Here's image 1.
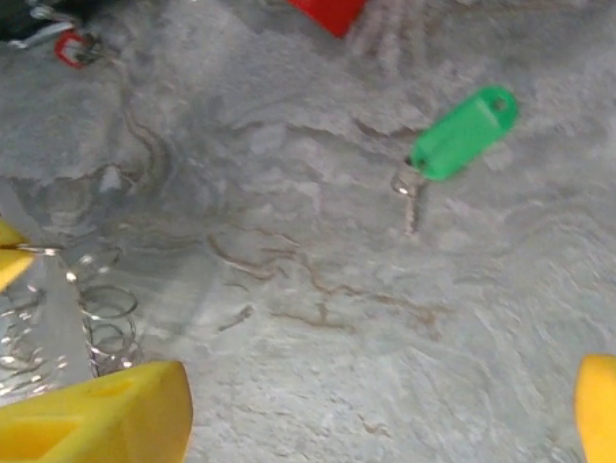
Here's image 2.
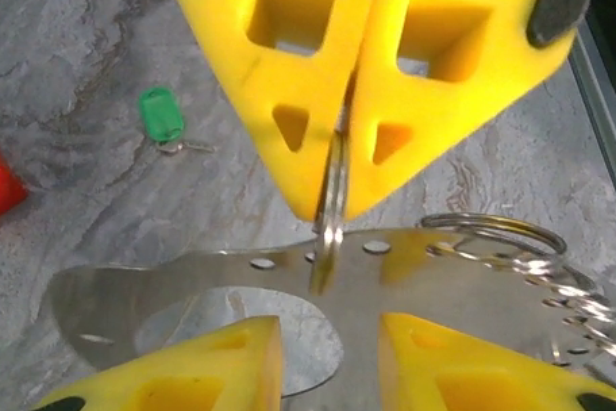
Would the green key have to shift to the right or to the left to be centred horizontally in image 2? Right
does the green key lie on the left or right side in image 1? Right
